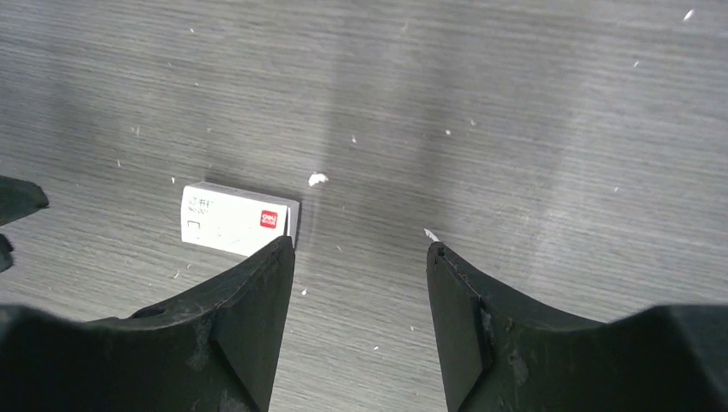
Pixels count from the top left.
Query: Hey, is the box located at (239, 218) within 47 mm of your fingertips right now? (yes/no)
Result: no
